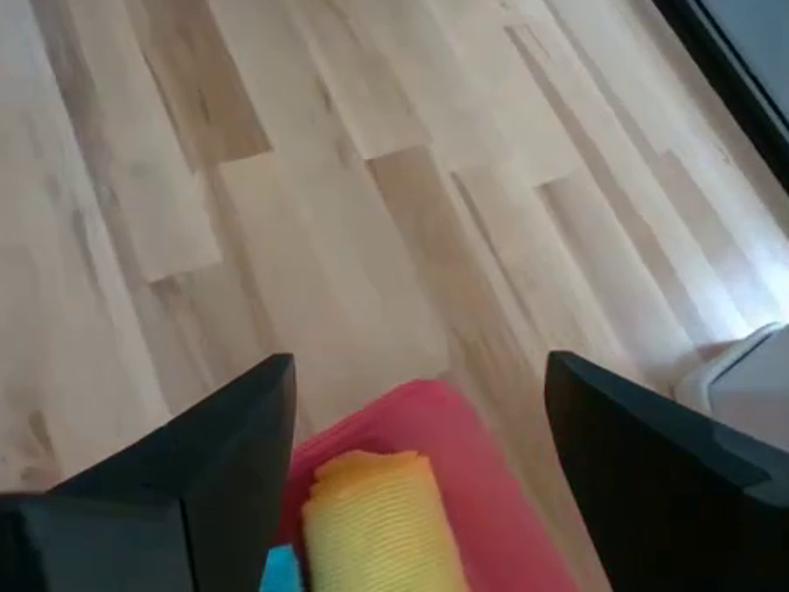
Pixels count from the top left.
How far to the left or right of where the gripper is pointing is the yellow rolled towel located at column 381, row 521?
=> 0.3 inches left
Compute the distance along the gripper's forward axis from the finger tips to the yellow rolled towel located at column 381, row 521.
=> 2.2 inches
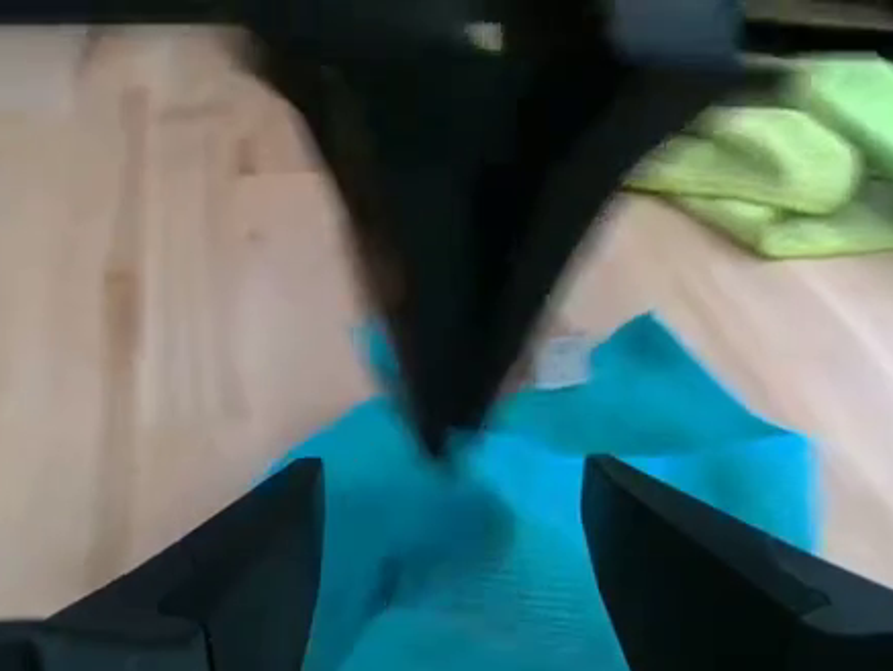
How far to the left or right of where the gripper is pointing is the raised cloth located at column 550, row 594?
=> 1.5 inches right
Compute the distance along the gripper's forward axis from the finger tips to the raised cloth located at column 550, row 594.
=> 2.8 inches
